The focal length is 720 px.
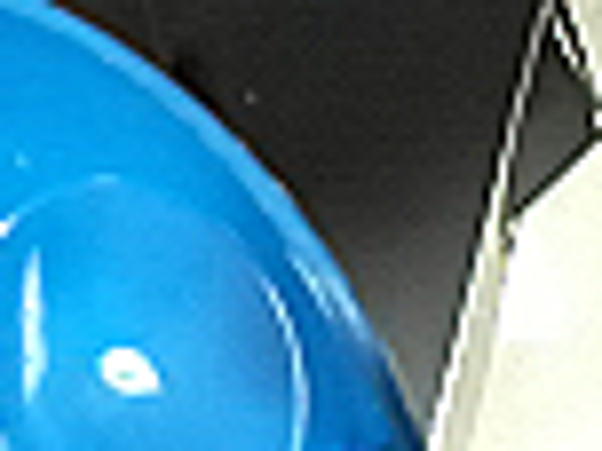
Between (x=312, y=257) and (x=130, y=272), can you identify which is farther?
(x=130, y=272)

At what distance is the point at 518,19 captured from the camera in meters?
0.395

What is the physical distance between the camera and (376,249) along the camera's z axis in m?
0.416

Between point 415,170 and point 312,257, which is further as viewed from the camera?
point 415,170

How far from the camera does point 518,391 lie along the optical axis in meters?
0.722

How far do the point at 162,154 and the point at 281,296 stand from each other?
0.136 feet

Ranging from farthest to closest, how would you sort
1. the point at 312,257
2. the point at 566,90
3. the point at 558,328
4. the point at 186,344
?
the point at 558,328 → the point at 566,90 → the point at 186,344 → the point at 312,257

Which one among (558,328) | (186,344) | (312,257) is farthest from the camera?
(558,328)

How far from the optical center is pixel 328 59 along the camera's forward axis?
1.394 ft

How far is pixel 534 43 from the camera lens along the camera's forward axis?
39.0 cm

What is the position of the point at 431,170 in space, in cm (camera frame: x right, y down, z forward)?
(7.2, -3.2, 40.5)

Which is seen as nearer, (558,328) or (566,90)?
(566,90)

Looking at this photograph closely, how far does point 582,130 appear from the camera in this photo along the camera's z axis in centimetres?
46.0

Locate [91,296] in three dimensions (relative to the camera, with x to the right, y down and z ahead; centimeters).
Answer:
(-5.4, 1.8, 18.3)

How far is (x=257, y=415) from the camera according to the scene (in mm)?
171

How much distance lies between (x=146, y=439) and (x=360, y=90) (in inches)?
11.08

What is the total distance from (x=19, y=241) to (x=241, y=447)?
0.078 m

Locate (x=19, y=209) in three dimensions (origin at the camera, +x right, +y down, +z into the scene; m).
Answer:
(-0.073, -0.004, 0.182)

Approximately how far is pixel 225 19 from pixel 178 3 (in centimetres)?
3.7

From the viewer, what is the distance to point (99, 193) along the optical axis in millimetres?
176

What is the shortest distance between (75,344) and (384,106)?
0.270 m

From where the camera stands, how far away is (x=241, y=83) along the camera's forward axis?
1.450 ft
